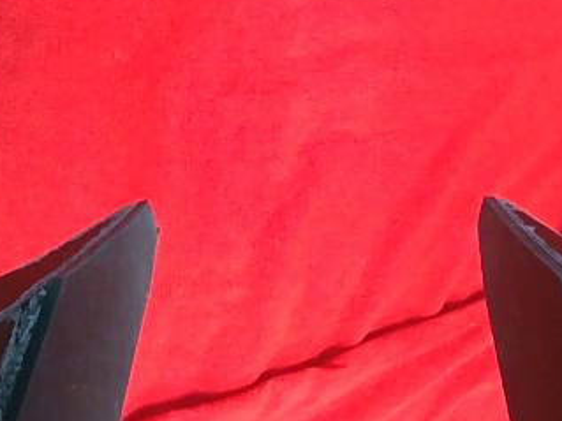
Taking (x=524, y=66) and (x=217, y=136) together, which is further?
(x=524, y=66)

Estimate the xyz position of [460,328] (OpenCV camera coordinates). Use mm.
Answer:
(88, 57, 340)

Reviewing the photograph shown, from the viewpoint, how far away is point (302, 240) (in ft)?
0.870

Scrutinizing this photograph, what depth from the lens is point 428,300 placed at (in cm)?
32.4

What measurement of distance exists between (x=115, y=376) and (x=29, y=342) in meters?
0.037

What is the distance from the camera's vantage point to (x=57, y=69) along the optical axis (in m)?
0.191

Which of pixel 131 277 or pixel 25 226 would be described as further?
pixel 25 226

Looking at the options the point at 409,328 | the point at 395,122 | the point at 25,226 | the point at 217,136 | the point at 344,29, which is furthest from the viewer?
the point at 409,328

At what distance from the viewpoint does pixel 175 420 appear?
0.246 m

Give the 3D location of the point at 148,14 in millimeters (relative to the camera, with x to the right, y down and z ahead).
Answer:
(-39, -58, 202)

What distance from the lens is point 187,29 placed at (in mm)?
211

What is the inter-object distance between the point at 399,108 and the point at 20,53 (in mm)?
152

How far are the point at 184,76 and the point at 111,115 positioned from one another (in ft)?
0.086

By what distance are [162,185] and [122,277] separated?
9.7 cm

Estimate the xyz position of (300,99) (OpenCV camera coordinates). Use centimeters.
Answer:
(0.7, -4.0, 24.6)

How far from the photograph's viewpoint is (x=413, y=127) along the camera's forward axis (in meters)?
0.288

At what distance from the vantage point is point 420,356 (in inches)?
12.75

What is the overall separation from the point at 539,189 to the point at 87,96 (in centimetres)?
25.7

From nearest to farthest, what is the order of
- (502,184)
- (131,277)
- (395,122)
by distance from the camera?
(131,277)
(395,122)
(502,184)

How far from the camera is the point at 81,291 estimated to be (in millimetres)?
107

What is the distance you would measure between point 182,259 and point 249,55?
71mm

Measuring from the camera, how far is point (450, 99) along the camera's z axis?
11.70 inches

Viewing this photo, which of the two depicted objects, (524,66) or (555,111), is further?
(555,111)
